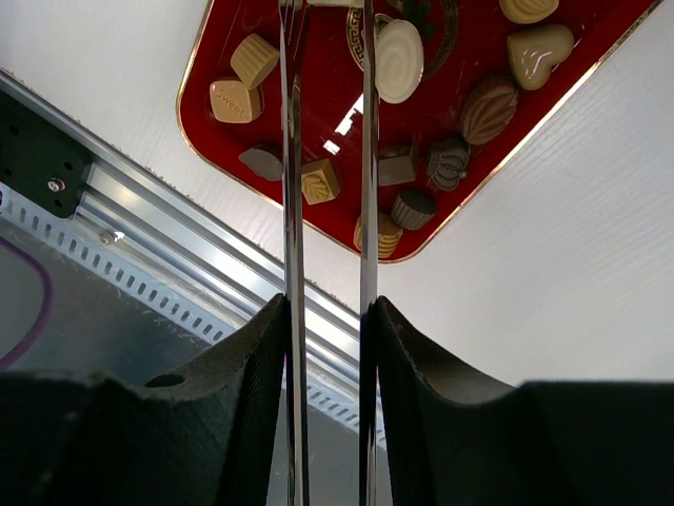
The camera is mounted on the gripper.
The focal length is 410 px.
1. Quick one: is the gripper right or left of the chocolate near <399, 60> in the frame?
Left.
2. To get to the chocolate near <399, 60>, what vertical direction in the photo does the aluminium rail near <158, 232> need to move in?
Up.
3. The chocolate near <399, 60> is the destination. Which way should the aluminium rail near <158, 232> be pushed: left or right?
Right.
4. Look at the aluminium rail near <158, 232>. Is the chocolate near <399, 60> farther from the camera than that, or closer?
Closer.
